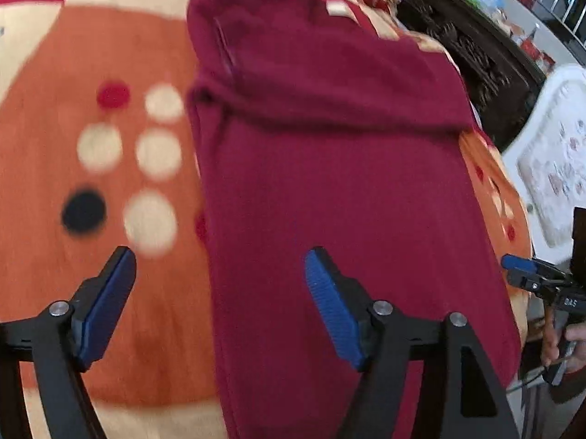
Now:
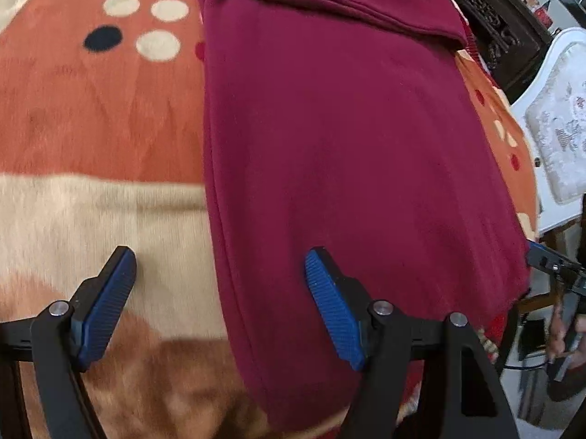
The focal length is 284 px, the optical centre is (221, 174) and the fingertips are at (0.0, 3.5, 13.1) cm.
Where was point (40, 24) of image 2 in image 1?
[4, 181]
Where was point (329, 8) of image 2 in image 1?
[336, 125]
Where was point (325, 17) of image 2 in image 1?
[330, 136]
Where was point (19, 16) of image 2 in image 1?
out of view
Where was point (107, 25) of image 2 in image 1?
[86, 186]
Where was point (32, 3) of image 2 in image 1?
out of view
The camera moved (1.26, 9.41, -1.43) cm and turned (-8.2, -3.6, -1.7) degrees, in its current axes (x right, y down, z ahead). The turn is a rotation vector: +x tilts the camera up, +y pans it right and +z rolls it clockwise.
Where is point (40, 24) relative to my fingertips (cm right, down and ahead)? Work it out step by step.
Same point in image 1: (4, 181)
Lens distortion: too large to triangulate
Estimated depth ≈ 16.0 cm
Right of the camera ≈ -13.8 cm
Down from the camera ≈ -11.5 cm
From the fingertips = (right, down, depth) - fingertips = (-13.8, -11.5, 16.0) - (0.0, 3.5, 13.1) = (-13.8, -15.0, 2.9) cm
Between the fingers? no
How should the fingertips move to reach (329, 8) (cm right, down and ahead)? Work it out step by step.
Same point in image 1: (336, 125)
Lens distortion: too large to triangulate
Estimated depth ≈ 23.3 cm
Right of the camera ≈ 10.8 cm
Down from the camera ≈ -16.6 cm
From the fingertips = (right, down, depth) - fingertips = (10.8, -16.6, 23.3) - (0.0, 3.5, 13.1) = (10.8, -20.1, 10.2) cm
Between the fingers? no
